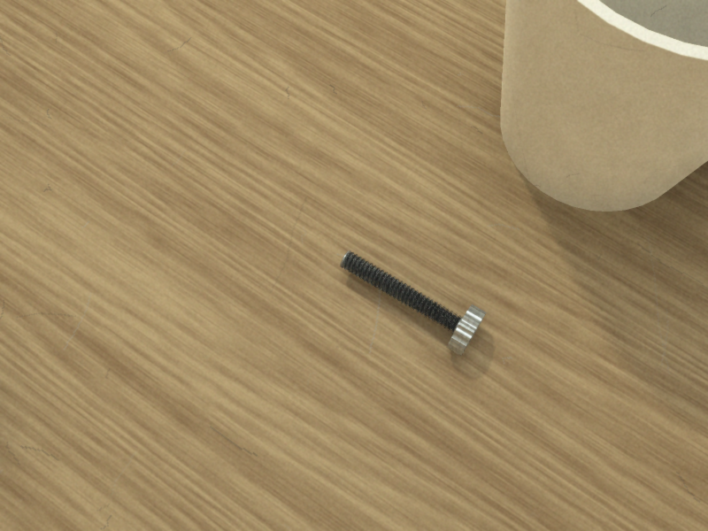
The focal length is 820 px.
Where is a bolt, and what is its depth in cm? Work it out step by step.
Pixel: (418, 301)
Edge pixels: (342, 259), (474, 334)
Span in the image = √((474 − 342)² + (334 − 259)²) = 152 px
Physical span ≈ 4.4 cm
Distance from the camera = focal length × physical span / span in the image = 820 × 4.4 / 152 = 23.7 cm
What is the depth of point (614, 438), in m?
0.229
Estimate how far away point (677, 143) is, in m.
0.198
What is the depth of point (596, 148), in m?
0.210
